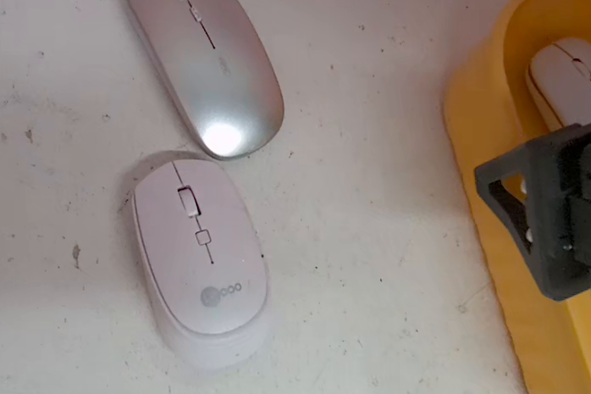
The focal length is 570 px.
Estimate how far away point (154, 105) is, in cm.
30.9
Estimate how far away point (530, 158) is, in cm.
22.4
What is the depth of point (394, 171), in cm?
33.2
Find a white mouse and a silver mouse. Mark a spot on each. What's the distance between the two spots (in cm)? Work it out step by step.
White mouse: pixel (197, 237), depth ≈ 27.3 cm
Silver mouse: pixel (197, 32), depth ≈ 30.9 cm
Gap in the image plane ≈ 10.4 cm
Depth gap = 30.9 - 27.3 = 3.6 cm
Total distance = sqrt(gap in the image plane^2 + depth gap^2) = sqrt(10.4^2 + 3.6^2) = 11.0 cm
